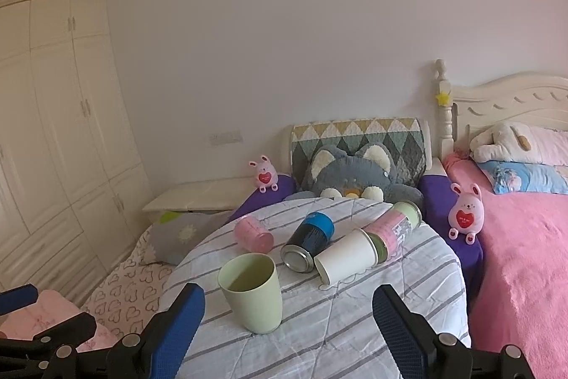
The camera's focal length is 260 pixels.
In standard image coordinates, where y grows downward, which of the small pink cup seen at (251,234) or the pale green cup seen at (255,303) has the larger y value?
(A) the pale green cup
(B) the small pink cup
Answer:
A
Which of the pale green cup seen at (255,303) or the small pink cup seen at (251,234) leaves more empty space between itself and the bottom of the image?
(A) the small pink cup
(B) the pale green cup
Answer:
A
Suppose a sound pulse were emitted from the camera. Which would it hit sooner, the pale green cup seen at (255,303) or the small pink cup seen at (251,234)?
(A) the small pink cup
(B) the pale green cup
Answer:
B
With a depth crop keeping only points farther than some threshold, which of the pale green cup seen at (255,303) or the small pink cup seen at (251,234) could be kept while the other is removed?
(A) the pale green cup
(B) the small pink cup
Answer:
B
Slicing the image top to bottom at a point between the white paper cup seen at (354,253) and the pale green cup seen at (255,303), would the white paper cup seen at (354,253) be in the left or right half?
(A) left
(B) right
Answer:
B
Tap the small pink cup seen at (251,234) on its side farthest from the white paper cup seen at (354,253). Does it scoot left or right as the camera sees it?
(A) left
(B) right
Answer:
B
